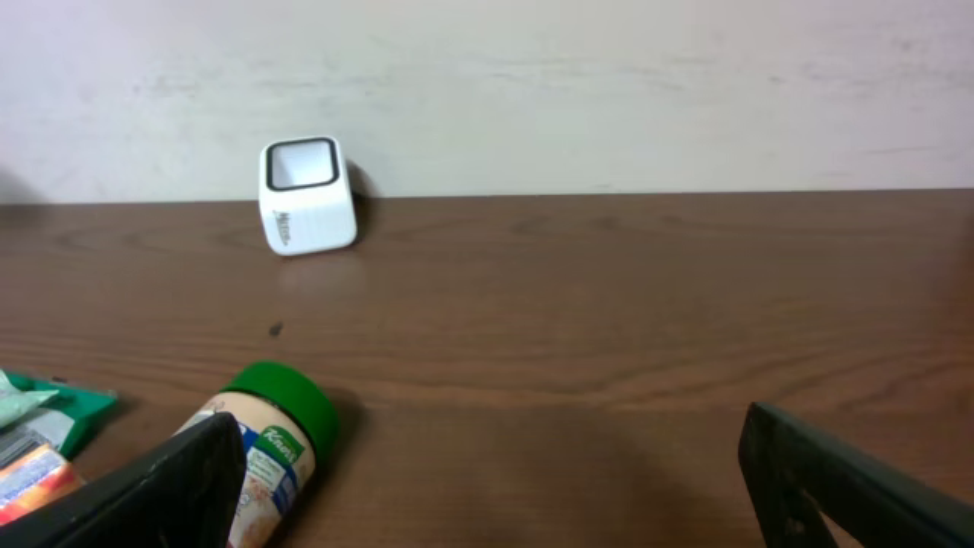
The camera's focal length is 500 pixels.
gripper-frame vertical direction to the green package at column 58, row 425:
down
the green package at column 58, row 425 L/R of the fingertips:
left
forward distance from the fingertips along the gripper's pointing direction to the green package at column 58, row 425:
15.8 cm
